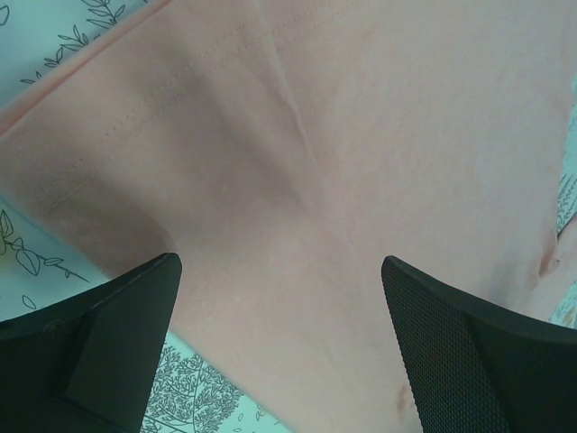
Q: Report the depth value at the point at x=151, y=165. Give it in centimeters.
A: Looks like 14.1 cm.
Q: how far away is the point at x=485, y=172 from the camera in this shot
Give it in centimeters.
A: 27.5 cm, roughly.
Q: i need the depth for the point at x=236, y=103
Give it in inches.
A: Its depth is about 5.8 in.
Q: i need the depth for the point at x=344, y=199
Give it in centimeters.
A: Its depth is about 20.6 cm.
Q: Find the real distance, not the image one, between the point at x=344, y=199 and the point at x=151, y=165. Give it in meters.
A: About 0.110 m, straight-line.
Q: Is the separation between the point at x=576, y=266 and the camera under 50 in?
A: yes
